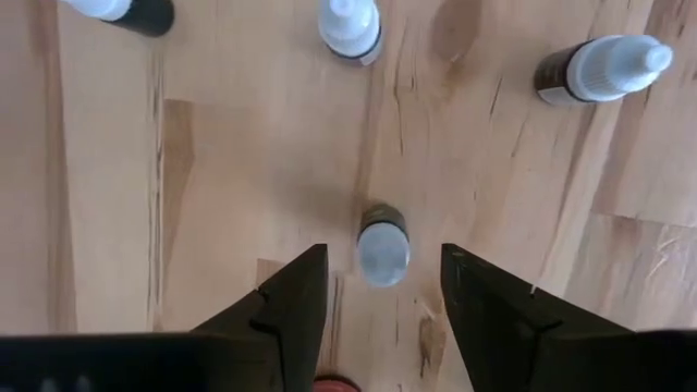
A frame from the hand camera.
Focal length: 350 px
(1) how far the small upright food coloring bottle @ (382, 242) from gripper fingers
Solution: About 0.7 centimetres.
